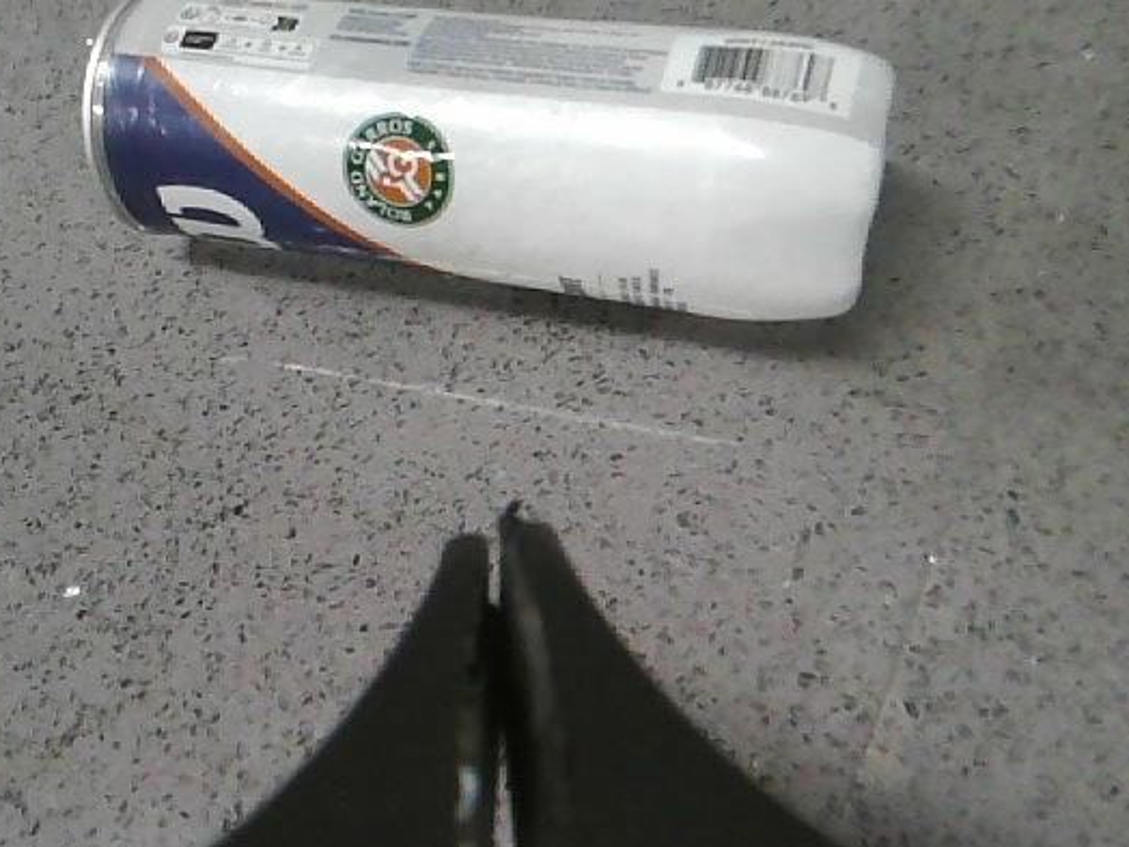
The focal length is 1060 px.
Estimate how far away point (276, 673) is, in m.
0.262
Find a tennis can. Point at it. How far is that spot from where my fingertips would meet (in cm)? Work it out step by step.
Where the fingertips would meet: pixel (509, 611), depth ≈ 11.7 cm
Tennis can: pixel (692, 171), depth ≈ 25.7 cm
Forward = object depth - fingertip depth = 25.7 - 11.7 = 14.0 cm
Right of the fingertips ≈ 4.8 cm
Down from the fingertips ≈ -6.8 cm
Total distance = √(forward² + right² + down²) = √(14.0² + 4.8² + (-6.8)²) = 16.3 cm
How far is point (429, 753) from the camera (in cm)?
7.3
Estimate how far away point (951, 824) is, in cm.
22.6
